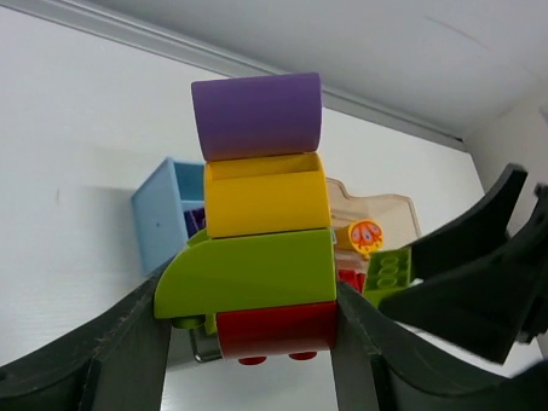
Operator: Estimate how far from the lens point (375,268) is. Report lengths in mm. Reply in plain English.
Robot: The camera is 361 mm from point (375,268).
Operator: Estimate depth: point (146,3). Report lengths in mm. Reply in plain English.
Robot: That's 525 mm.
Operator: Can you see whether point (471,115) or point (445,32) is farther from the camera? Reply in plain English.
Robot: Probably point (471,115).
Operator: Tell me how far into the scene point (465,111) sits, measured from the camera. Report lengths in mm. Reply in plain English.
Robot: Somewhere near 907 mm.
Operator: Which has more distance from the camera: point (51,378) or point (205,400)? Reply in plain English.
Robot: That's point (205,400).
